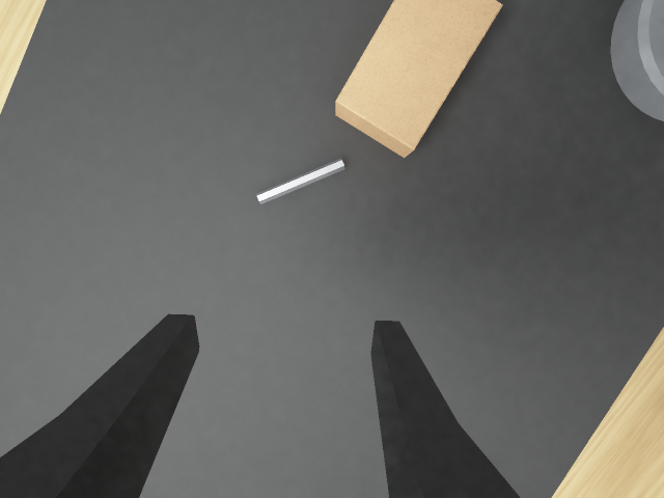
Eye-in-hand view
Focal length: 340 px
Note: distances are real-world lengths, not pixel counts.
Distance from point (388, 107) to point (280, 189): 7 cm
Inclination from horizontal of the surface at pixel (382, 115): 0°
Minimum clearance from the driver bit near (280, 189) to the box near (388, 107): 2 cm
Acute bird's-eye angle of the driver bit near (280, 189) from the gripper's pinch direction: 25°
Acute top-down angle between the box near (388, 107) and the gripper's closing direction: 61°
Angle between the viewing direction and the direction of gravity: 6°
